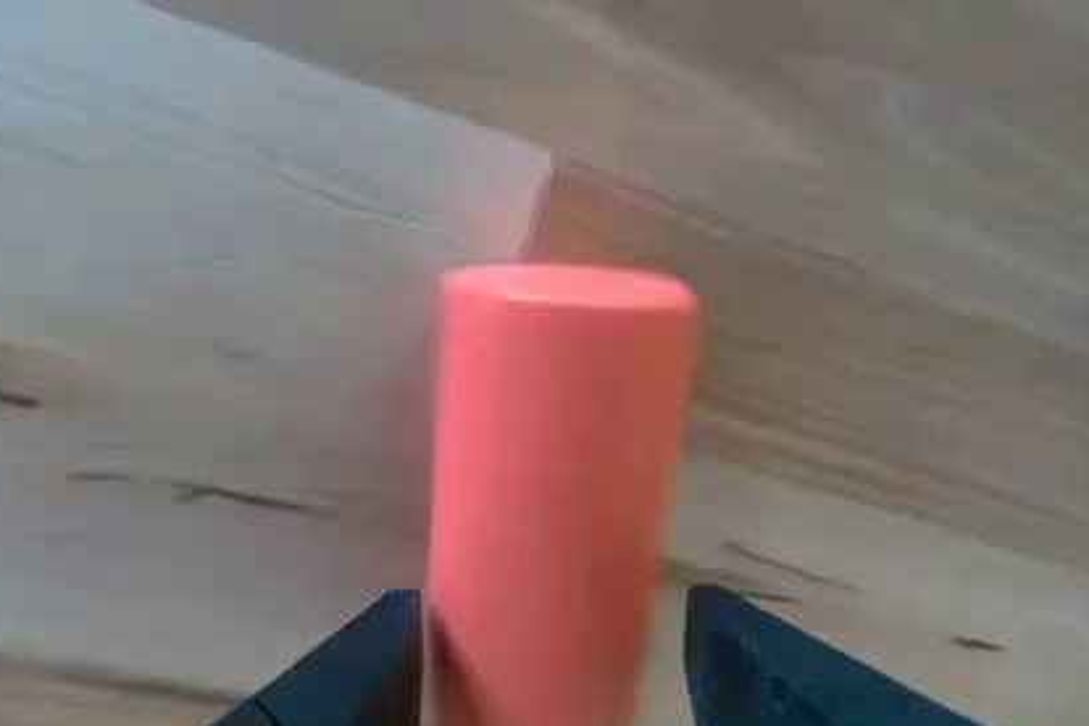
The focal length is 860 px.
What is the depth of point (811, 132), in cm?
11.3
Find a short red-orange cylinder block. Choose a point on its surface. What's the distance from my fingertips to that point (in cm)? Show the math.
Where the fingertips would meet: at (561, 622), depth ≈ 10.9 cm
Short red-orange cylinder block: at (566, 338), depth ≈ 8.8 cm
Forward = object depth - fingertip depth = 8.8 - 10.9 = -2.1 cm
Right of the fingertips ≈ -0.1 cm
Down from the fingertips ≈ -3.3 cm
Total distance = √(forward² + right² + down²) = √((-2.1)² + (-0.1)² + (-3.3)²) = 3.9 cm
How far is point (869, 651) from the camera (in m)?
0.144
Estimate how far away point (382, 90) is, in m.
0.105
